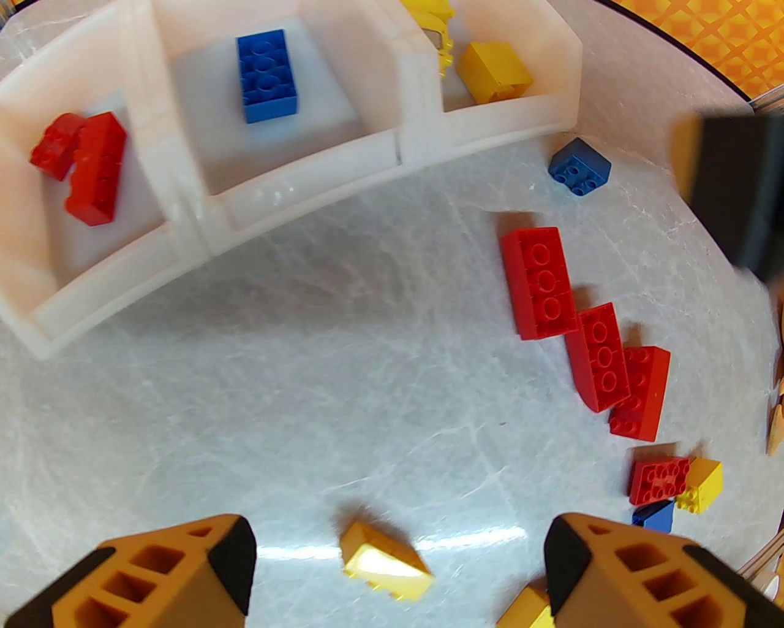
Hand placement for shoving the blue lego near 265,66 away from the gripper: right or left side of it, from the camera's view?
Right
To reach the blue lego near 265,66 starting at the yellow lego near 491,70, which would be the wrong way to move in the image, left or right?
Right
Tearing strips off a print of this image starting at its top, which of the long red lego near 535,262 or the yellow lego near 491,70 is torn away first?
The yellow lego
